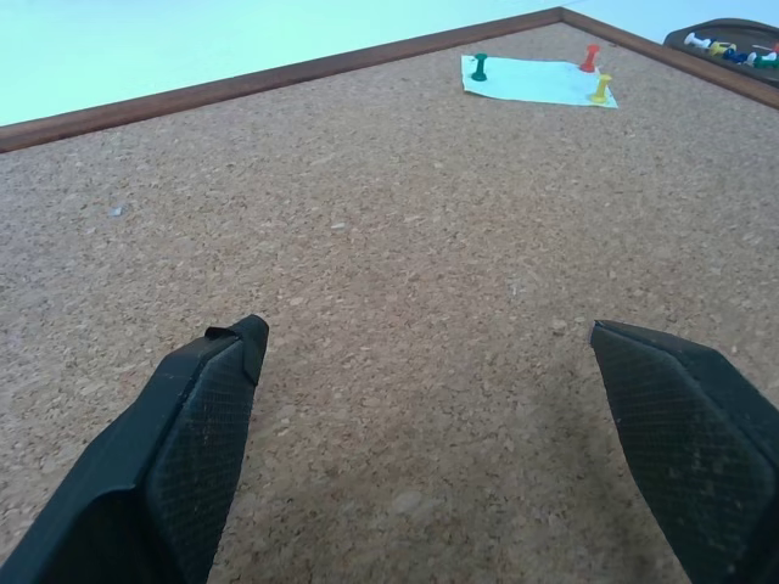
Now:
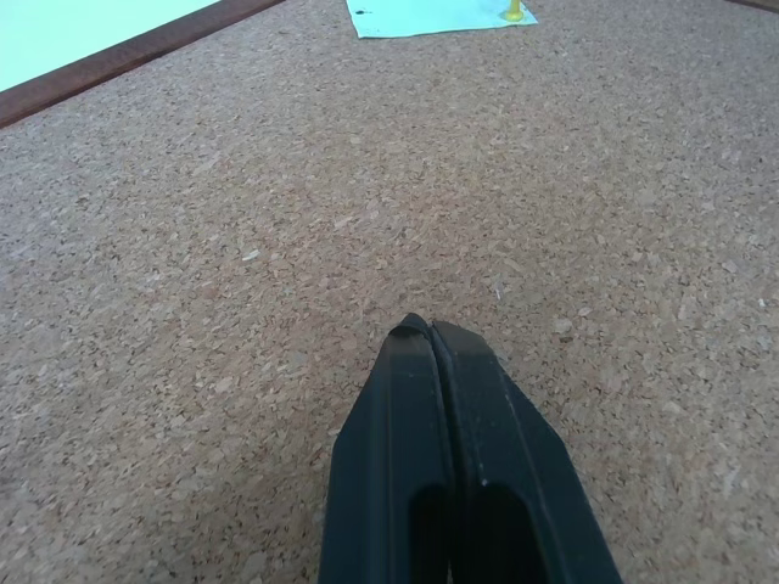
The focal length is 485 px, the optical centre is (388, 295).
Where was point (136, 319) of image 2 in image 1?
[248, 247]
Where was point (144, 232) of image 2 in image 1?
[267, 195]
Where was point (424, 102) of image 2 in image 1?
[501, 149]
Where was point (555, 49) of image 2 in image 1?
[625, 130]
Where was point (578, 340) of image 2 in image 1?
[568, 336]
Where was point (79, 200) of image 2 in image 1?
[228, 165]
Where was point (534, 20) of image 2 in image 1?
[616, 105]
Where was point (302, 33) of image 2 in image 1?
[420, 82]
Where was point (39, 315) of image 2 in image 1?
[185, 231]
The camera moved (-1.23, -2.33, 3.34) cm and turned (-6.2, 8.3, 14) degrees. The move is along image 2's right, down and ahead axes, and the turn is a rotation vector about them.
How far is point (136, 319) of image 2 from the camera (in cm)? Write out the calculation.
Same point in image 1: (248, 247)
Lens distortion: small
Without the rotation = (248, 247) rotated by (6.2, -8.3, -14) degrees = (151, 236)
Parallax in y = 236 − 319 = -83 px
Pixels from centre = 236 − 295 = -59 px
Depth = (focal length × move down − pixels from centre × move ahead) / parallax = (485 × (-2.33) − (-59) × 3.34) / (-83) = (-1130.05 − (-197.06)) / (-83) = -932.99 / (-83) = 11.2 cm
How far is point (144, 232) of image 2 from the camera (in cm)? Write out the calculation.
Same point in image 1: (267, 195)
Lens distortion: small
Without the rotation = (267, 195) rotated by (6.2, -8.3, -14) degrees = (156, 177)
Parallax in y = 177 − 232 = -55 px
Pixels from centre = 177 − 295 = -118 px
Depth = (focal length × move down − pixels from centre × move ahead) / parallax = (485 × (-2.33) − (-118) × 3.34) / (-55) = (-1130.05 − (-394.12)) / (-55) = -735.93 / (-55) = 13.4 cm
